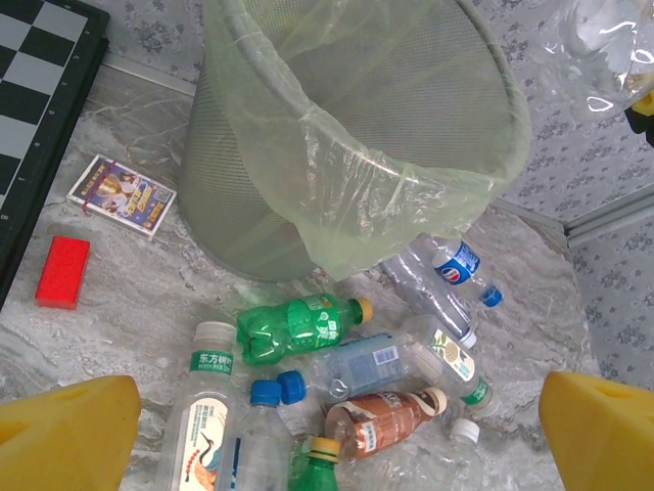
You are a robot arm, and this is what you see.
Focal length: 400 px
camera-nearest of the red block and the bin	The bin.
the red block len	64 mm.
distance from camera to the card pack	417 mm.
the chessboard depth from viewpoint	393 mm.
